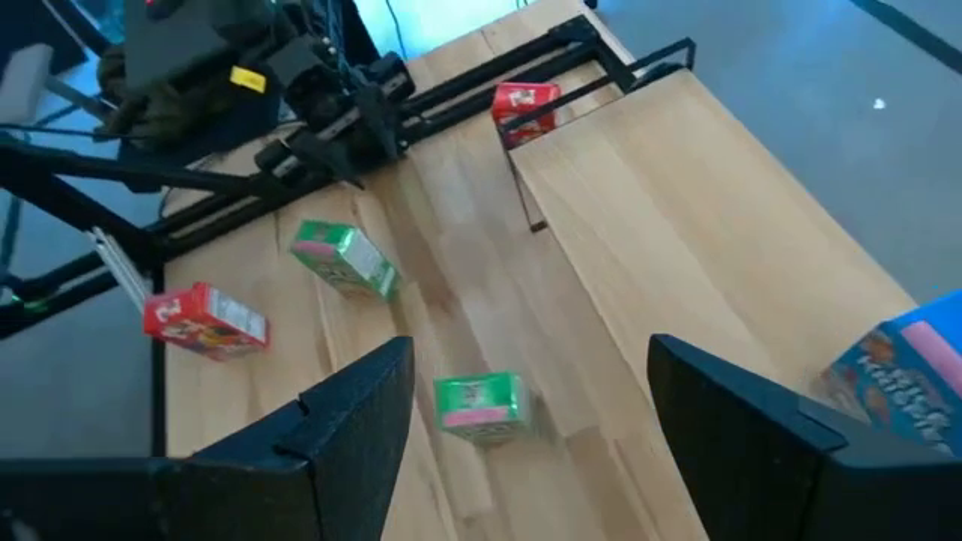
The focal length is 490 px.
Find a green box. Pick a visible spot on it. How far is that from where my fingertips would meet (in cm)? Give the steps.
Where the fingertips would meet: at (536, 354), depth ≈ 10.9 cm
Green box: at (332, 247), depth ≈ 51.4 cm
Forward = object depth - fingertip depth = 51.4 - 10.9 = 40.5 cm
Right of the fingertips ≈ -17.6 cm
Down from the fingertips ≈ -4.5 cm
Straight-line distance = √(forward² + right² + down²) = √(40.5² + (-17.6)² + (-4.5)²) = 44.4 cm
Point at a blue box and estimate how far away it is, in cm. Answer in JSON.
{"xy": [893, 380], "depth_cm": 23.7}
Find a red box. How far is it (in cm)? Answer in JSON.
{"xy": [196, 317], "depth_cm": 53.4}
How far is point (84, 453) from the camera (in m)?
1.573
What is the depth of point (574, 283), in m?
0.567
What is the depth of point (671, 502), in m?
0.444
